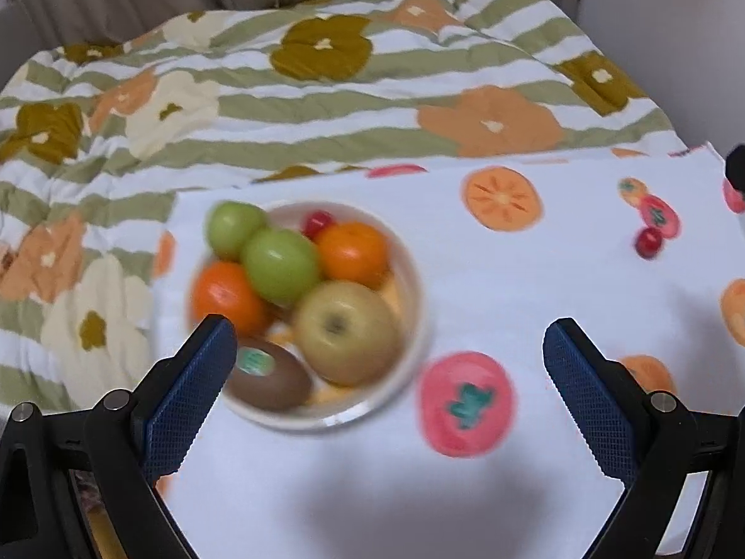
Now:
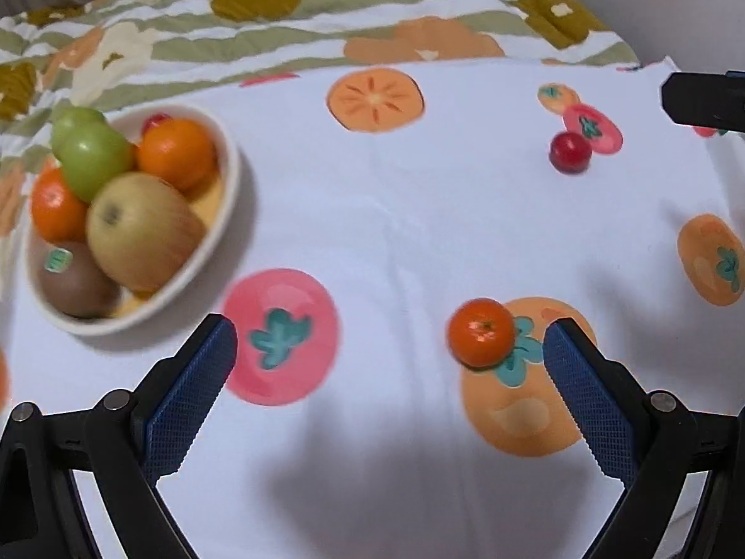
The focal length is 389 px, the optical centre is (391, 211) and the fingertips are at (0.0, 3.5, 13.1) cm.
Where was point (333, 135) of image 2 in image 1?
[475, 233]
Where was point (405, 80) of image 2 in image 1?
[521, 180]
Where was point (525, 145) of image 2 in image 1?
[617, 238]
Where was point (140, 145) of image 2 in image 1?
[316, 245]
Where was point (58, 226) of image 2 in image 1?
[235, 324]
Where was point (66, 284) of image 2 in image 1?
[270, 385]
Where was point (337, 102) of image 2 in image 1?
[473, 201]
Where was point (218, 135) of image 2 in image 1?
[394, 240]
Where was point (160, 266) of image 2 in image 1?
[377, 364]
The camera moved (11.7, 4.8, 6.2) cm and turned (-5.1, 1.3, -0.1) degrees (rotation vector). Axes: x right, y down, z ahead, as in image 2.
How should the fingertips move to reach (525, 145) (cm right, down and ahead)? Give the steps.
In image 1: (617, 238)
Lens distortion: too large to triangulate
Depth by eye ≈ 29.3 cm
Right of the camera ≈ 10.6 cm
Down from the camera ≈ -5.2 cm
Offset = (right, down, depth) - fingertips = (10.6, -5.2, 29.3) - (0.0, 3.5, 13.1) = (10.6, -8.7, 16.2) cm
If I closed now, would that point be between the fingertips? no
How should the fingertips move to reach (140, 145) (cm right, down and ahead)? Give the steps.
In image 1: (316, 245)
Lens distortion: too large to triangulate
Depth by eye ≈ 22.7 cm
Right of the camera ≈ -17.5 cm
Down from the camera ≈ -4.6 cm
Offset = (right, down, depth) - fingertips = (-17.5, -4.6, 22.7) - (0.0, 3.5, 13.1) = (-17.5, -8.1, 9.6) cm
If I closed now, would that point be between the fingertips? no
